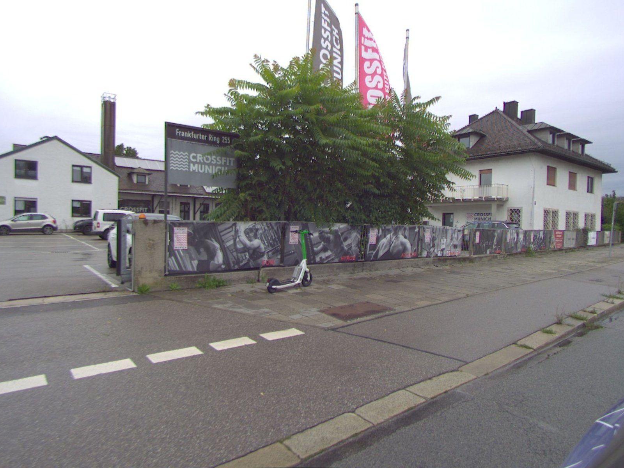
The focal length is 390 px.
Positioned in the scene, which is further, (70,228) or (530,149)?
(70,228)

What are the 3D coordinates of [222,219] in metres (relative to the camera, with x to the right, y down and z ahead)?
(-1.77, -0.28, 7.56)

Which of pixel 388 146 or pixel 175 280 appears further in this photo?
pixel 388 146

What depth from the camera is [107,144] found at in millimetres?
41759

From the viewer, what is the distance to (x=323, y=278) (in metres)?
9.04

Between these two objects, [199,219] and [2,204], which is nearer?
[199,219]

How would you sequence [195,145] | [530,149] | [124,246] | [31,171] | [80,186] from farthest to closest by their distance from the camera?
[80,186] > [31,171] > [530,149] > [195,145] > [124,246]

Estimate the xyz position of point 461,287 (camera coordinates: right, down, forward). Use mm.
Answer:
(3316, 1133, 8725)

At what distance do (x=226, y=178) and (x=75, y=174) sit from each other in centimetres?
3386

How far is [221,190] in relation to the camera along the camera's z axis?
8.34 meters

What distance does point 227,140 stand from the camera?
7.97 meters

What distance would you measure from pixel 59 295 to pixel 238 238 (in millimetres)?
3257

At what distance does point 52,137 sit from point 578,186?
139 feet

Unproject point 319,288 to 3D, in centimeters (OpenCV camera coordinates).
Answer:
(14, 105, 786)

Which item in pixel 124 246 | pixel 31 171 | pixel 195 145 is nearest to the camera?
pixel 124 246

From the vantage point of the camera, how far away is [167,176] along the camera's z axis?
715 cm

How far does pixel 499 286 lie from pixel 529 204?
21909mm

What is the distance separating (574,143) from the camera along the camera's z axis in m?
32.4

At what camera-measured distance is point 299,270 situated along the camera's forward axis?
25.8 ft

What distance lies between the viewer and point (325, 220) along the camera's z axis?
9.68 m

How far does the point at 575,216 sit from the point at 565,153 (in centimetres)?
568

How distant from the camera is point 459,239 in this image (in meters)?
13.5

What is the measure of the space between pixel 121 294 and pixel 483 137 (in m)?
31.6
